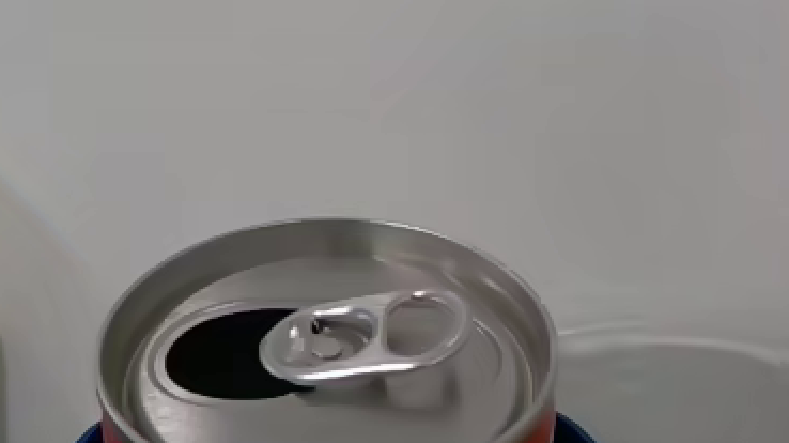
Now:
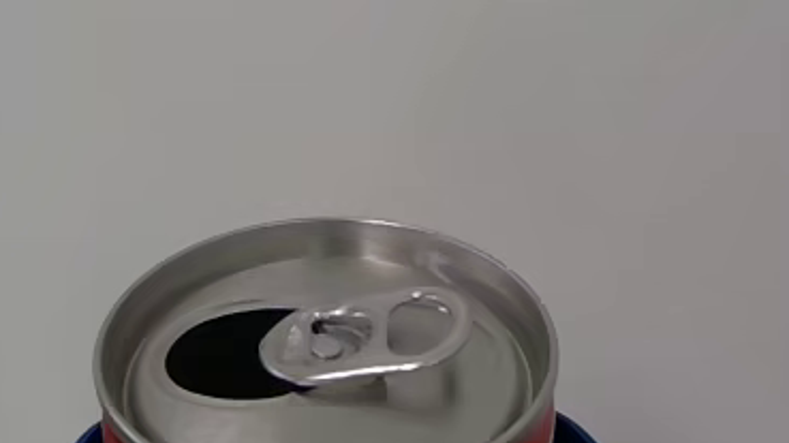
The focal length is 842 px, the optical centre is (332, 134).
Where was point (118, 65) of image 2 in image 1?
[287, 121]
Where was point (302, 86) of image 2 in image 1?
[393, 113]
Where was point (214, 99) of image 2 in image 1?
[345, 129]
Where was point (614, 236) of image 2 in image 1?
[548, 158]
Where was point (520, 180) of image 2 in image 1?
[503, 139]
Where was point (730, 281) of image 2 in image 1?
[599, 168]
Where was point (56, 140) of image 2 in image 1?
[243, 176]
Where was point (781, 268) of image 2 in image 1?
[618, 157]
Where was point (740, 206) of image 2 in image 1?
[598, 131]
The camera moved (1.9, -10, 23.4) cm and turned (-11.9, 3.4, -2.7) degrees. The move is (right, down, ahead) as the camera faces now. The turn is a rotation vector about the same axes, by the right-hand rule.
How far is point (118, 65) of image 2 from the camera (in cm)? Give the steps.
Same point in image 1: (287, 121)
Lens distortion: small
Without the rotation = (287, 121) rotated by (11.9, -3.4, 2.7) degrees = (240, -61)
Parallax in y = -61 - 65 = -126 px
Pixels from centre = -61 - 134 = -195 px
Depth = (focal length × move down - pixels from centre × move ahead) / parallax = (842 × (-10) - (-195) × 23.4) / (-126) = (-8420 - (-4563)) / (-126) = -3857 / (-126) = 30.6 cm
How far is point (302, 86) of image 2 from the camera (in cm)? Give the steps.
Same point in image 1: (393, 113)
Lens distortion: small
Without the rotation = (393, 113) rotated by (11.9, -3.4, 2.7) degrees = (349, -63)
Parallax in y = -63 - 86 = -149 px
Pixels from centre = -63 - 134 = -197 px
Depth = (focal length × move down - pixels from centre × move ahead) / parallax = (842 × (-10) - (-197) × 23.4) / (-149) = (-8420 - (-4609.8)) / (-149) = -3810.2 / (-149) = 25.6 cm
